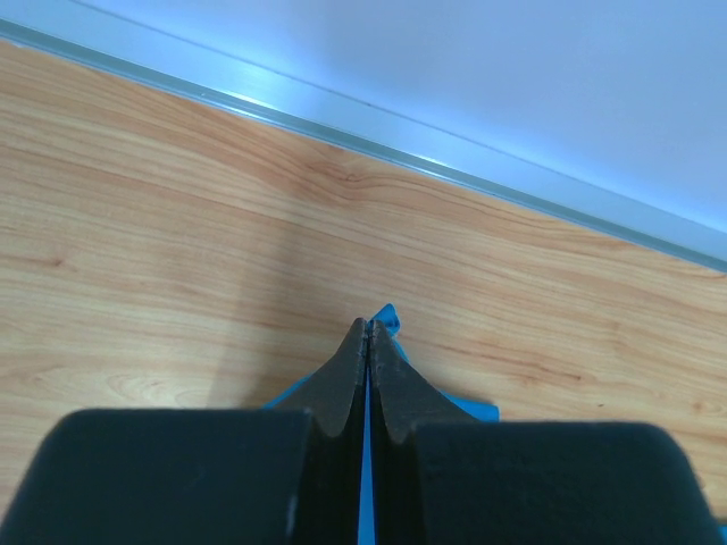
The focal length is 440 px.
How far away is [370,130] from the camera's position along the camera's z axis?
265 mm

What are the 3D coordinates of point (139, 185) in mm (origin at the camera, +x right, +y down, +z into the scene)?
(-113, -44, 214)

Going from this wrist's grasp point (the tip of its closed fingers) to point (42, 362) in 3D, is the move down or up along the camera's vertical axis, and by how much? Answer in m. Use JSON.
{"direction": "down", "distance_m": 0.019}

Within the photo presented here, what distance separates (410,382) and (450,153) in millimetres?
215

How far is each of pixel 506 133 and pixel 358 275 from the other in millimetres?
137

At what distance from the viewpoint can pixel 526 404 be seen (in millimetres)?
268

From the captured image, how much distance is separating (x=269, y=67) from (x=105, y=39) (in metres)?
0.08

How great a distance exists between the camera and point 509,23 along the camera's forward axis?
210mm

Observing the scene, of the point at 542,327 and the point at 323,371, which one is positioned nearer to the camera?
the point at 323,371

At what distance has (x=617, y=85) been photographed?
0.773 feet

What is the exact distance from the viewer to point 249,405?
8.82 inches

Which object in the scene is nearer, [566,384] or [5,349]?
[5,349]

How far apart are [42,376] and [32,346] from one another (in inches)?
0.56

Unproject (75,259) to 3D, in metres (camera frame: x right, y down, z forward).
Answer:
(-0.138, -0.008, 0.205)

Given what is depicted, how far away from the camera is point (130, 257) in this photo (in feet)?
0.69

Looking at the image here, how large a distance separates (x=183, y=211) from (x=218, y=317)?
2.18 inches

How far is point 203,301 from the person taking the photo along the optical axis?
22.0cm

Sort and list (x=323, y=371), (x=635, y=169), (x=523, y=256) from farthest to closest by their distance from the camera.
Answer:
(x=635, y=169) → (x=523, y=256) → (x=323, y=371)

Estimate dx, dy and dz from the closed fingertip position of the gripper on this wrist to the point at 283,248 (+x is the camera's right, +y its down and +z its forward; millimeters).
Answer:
(-45, -35, 83)

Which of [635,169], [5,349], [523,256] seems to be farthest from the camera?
[635,169]

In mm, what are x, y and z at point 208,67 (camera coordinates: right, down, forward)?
(-88, -113, 239)

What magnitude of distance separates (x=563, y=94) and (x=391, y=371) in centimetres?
22.0

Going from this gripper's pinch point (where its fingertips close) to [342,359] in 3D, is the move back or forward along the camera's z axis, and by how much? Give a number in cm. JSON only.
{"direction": "back", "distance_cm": 4.0}

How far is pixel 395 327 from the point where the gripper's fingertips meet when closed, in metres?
0.10

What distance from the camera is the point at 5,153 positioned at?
0.654 ft

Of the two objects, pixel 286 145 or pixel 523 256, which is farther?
pixel 523 256

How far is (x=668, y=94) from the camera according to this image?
0.772ft
